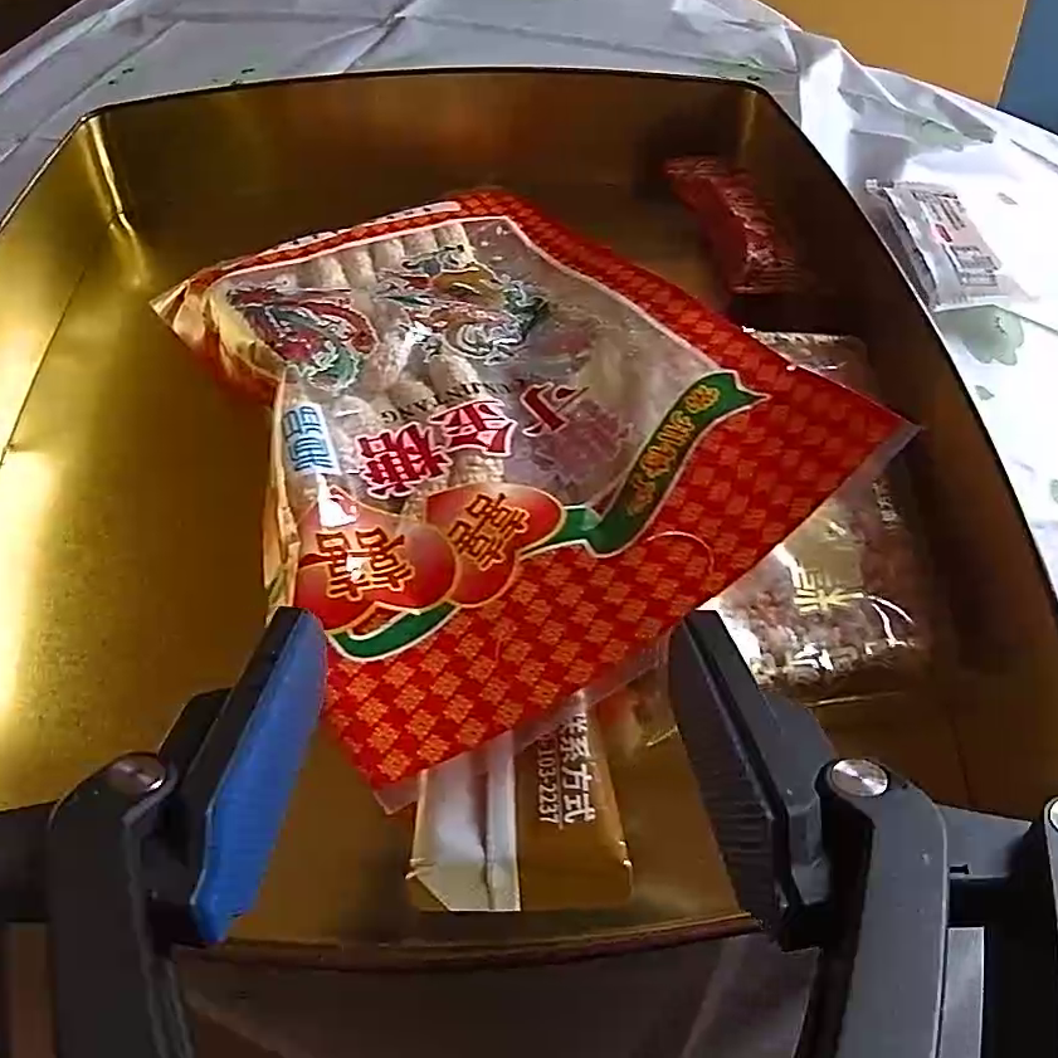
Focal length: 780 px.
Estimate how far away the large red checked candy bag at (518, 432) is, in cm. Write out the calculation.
True size ≈ 13.0 cm
Edge pixels: (266, 543), (744, 333)
Size in the image = sqrt((744 - 266)^2 + (543 - 333)^2) = 522 px
Distance = focal length * true size / size in the image = 780 * 13.0 / 522 = 19.4 cm
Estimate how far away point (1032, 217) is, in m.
0.322
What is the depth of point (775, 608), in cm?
15.8
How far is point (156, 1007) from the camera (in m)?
0.044
